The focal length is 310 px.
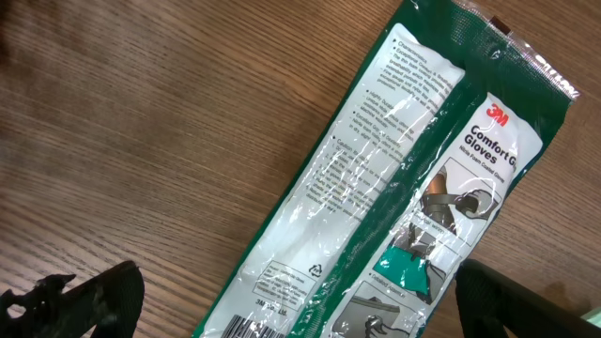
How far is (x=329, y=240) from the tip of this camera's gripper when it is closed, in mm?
93

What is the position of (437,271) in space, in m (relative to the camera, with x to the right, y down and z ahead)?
(0.089, 0.067, 0.199)

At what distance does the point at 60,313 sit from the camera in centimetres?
6.4

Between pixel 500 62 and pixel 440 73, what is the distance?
0.05 metres

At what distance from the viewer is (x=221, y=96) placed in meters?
0.18

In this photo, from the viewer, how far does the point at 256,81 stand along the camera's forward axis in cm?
18.3

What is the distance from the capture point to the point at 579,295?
0.23m

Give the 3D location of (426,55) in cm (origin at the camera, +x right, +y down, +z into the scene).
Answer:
(7.6, -6.9, 18.4)

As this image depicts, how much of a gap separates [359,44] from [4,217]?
0.754ft

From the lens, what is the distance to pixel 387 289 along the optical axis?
0.20 meters

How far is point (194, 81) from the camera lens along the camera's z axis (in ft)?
0.58

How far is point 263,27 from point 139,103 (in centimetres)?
8.5

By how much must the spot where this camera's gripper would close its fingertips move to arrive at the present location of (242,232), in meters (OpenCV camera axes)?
(-0.036, 0.005, 0.095)

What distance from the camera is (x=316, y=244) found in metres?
0.18

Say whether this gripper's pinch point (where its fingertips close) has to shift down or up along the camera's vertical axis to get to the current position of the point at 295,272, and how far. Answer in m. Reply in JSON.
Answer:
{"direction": "down", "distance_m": 0.028}

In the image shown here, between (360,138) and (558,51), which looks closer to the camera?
(360,138)

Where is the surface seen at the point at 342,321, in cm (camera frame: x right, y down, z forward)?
(2.6, 9.6, 19.3)

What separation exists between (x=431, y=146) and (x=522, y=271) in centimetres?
12.6

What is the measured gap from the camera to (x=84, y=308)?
0.229 feet

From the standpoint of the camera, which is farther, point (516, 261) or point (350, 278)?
point (516, 261)

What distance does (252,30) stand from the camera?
18.0 cm

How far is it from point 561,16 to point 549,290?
0.650ft

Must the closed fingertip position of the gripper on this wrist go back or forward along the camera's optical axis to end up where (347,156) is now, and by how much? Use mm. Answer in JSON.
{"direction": "forward", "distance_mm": 87}

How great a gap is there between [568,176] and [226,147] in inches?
9.60
